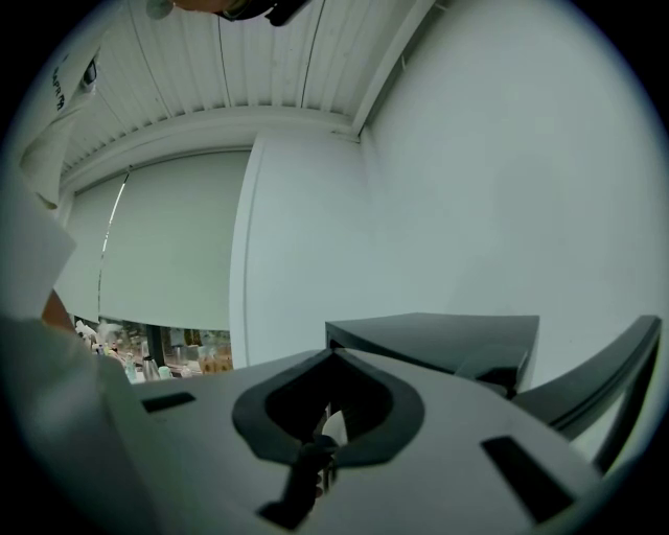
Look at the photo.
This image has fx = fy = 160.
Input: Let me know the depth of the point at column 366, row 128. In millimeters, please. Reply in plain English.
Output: The point at column 366, row 128 lies at roughly 1375 millimeters from the camera.
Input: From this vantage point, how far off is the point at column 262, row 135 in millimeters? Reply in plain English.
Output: The depth of the point at column 262, row 135 is 1181 millimeters.
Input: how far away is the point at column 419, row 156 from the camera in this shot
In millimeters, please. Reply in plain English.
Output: The picture puts the point at column 419, row 156 at a depth of 809 millimeters.
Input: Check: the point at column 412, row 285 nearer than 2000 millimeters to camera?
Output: yes
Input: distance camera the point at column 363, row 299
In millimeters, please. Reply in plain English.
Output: The z-distance from the camera to the point at column 363, row 299 is 1147 millimeters.
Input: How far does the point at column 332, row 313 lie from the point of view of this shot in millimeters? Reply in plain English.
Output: In this image, the depth of the point at column 332, row 313 is roughly 1069 millimeters.
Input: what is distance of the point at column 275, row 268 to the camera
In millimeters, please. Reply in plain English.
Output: In this image, the depth of the point at column 275, row 268 is roughly 1024 millimeters.
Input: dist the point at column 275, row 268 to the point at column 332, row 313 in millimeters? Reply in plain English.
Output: A string stretched from the point at column 275, row 268 to the point at column 332, row 313 would measure 505 millimeters.
